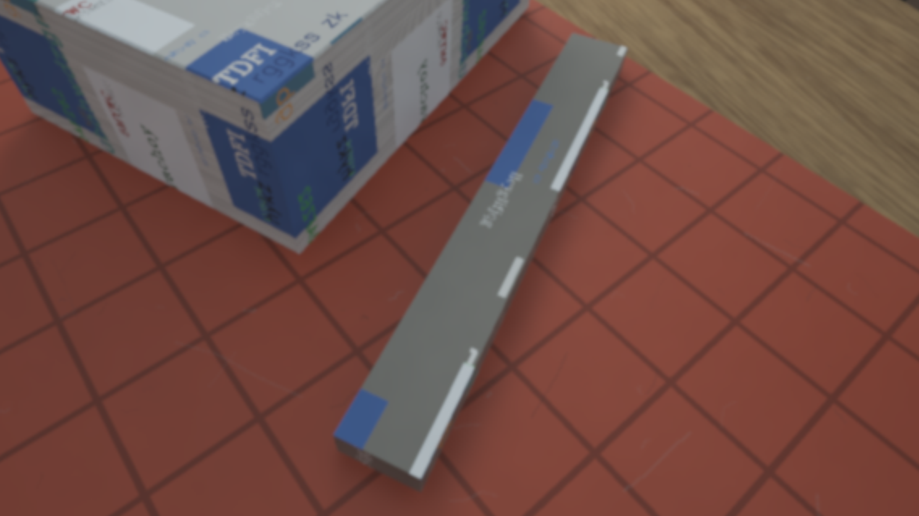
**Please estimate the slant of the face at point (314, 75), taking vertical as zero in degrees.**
0 degrees

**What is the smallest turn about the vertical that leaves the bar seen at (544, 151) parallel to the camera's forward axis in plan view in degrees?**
21 degrees

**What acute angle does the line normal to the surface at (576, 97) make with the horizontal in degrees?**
90 degrees

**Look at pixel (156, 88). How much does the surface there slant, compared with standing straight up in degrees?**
0 degrees

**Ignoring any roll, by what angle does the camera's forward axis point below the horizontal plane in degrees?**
54 degrees

